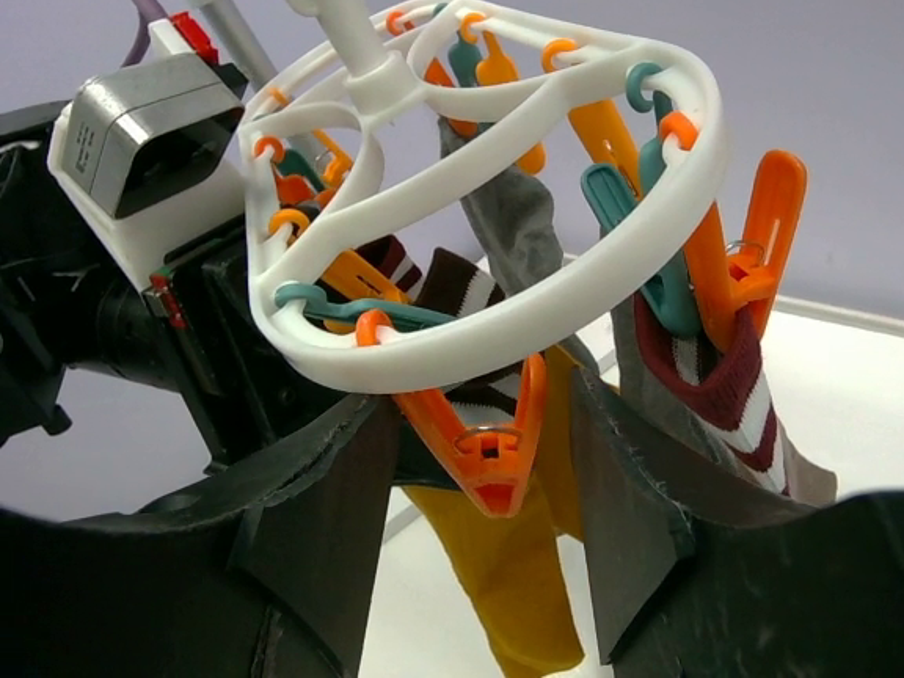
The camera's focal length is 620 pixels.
If I wanted my jaws lined up with the empty orange clip @ (495,452), how far would I slide sideways? (in inches)
right by 0.1in
What's the sideways correction so the jaws line up with the mustard sock @ (509,592)? (in inches)
right by 0.3in
How far away from the fingertips is the striped sock @ (724,388)? (in inches)
2.4in
Tell me the distance from the camera to the empty orange clip @ (495,452). (in inches)
6.1in
What's the z-distance of the mustard sock @ (509,592) from the camera? (in inches)
11.1in
